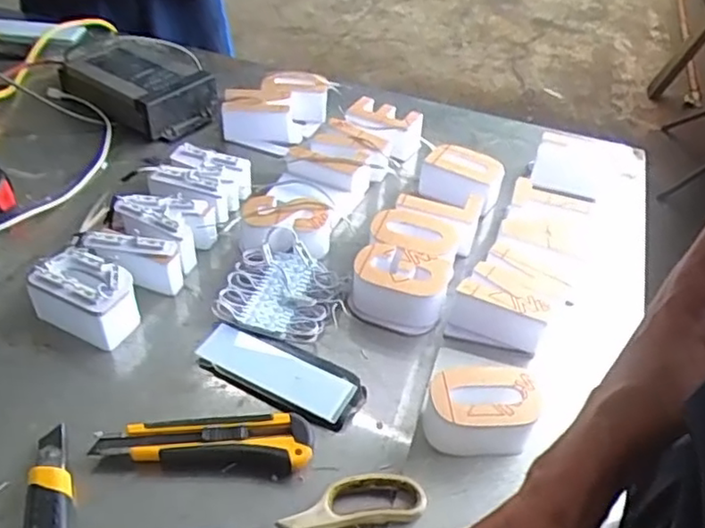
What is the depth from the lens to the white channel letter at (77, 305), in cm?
56.9
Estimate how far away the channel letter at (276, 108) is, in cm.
82.9
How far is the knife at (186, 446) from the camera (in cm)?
48.6
